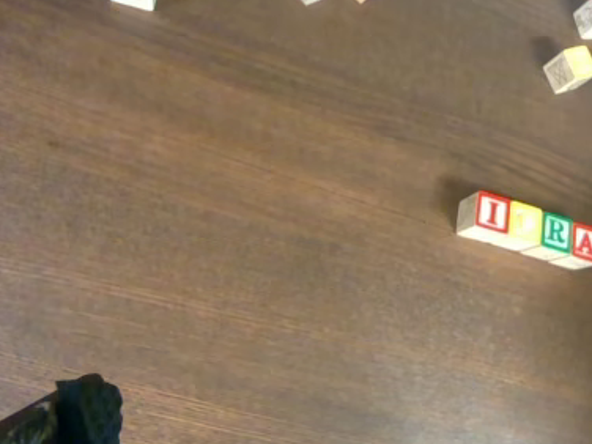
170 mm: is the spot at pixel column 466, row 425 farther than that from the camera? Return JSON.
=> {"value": true}
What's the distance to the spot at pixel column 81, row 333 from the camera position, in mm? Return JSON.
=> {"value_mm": 332}
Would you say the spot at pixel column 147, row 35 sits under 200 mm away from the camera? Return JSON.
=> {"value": false}
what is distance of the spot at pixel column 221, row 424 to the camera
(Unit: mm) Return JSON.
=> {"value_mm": 335}
